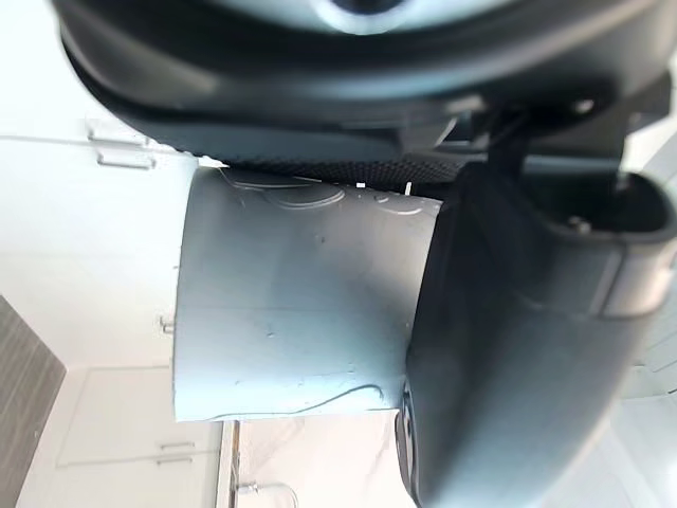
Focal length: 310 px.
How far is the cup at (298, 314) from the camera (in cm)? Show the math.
True size ≈ 5.5 cm
Endpoints: (286, 415), (316, 182)
Size in pixels = √((316 - 286)² + (415 - 182)²) = 235 px
Depth = focal length · true size / size in pixels = 310 · 5.5 / 235 = 7.3 cm
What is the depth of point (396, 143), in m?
0.052
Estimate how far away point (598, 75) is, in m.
0.039
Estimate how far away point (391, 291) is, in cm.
7.5
